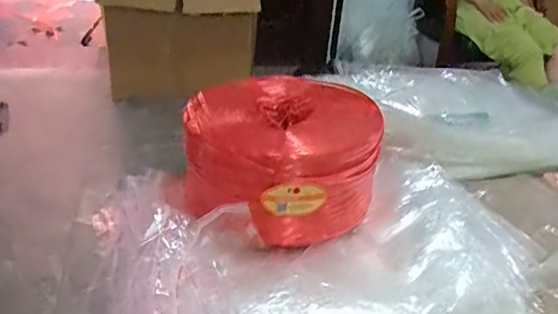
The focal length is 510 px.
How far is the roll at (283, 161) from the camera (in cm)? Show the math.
Edges: (184, 147), (380, 147)
Actual size ≈ 26.3 cm
Size in pixels = 380 − 184 = 196 px
Distance = focal length × actual size / size in pixels = 510 × 26.3 / 196 = 68.4 cm
